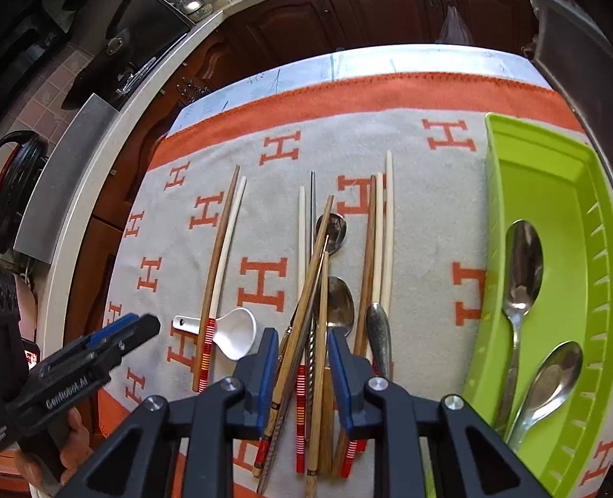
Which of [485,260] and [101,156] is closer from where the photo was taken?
[485,260]

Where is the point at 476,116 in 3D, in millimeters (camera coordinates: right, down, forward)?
(172, -138, 191)

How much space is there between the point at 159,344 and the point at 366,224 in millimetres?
245

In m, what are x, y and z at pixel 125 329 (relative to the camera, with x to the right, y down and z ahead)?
(-0.131, 0.055, 0.143)

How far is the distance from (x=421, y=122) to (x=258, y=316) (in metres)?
0.24

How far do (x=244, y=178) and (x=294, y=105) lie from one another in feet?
0.39

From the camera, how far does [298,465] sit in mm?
140

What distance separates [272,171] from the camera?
25.4 cm

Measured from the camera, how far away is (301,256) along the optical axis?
0.20 metres

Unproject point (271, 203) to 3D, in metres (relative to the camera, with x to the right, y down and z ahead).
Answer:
(-0.033, -0.044, 0.238)

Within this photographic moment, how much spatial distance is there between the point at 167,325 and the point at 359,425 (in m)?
0.24

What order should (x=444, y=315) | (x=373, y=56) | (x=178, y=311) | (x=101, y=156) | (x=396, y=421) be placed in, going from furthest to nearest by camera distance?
(x=101, y=156), (x=373, y=56), (x=178, y=311), (x=444, y=315), (x=396, y=421)

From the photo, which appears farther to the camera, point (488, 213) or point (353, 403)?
point (488, 213)

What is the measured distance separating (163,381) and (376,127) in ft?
1.13

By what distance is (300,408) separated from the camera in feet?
0.52

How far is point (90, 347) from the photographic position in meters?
0.11

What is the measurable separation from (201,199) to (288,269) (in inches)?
6.11

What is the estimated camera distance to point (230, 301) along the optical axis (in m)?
0.22

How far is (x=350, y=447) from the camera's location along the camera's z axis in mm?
133

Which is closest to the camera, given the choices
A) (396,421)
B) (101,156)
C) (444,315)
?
(396,421)

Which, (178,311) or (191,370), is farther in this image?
(178,311)

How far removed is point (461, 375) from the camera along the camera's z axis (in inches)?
5.13

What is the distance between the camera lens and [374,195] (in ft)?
0.65
